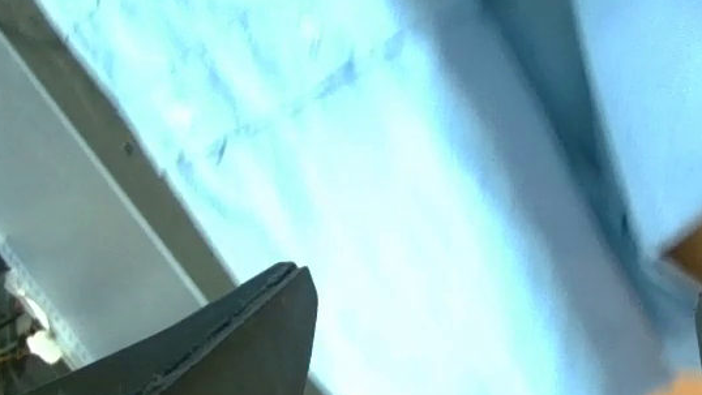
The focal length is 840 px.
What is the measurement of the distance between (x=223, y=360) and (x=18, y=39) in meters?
0.49

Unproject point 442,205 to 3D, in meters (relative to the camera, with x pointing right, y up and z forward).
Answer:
(0.025, -0.002, 0.225)

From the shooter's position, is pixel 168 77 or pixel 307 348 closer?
pixel 307 348

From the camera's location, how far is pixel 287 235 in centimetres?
29.6

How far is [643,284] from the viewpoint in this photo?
0.22 m

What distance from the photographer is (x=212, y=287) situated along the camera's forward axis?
1.690ft

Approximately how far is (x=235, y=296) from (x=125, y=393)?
0.04 metres

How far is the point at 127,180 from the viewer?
53.2 cm

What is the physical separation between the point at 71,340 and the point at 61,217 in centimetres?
22.4

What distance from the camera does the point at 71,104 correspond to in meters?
0.54

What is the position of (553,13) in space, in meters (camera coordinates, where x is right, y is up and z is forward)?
(0.051, 0.047, 0.208)

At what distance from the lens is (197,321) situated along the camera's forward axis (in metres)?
0.12

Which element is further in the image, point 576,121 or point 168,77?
point 168,77

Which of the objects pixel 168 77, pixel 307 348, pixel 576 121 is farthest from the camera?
pixel 168 77

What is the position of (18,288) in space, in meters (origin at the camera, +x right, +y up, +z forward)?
(-0.322, -0.091, 0.907)

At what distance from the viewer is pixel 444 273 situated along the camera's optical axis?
0.782 feet

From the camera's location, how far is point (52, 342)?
0.91 m

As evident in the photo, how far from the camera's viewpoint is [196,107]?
11.67 inches

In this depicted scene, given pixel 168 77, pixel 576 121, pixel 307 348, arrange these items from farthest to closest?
pixel 168 77 → pixel 576 121 → pixel 307 348

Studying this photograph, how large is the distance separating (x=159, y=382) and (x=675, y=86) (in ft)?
0.44

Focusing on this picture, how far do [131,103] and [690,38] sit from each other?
219mm

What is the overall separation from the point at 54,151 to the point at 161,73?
13.14 inches
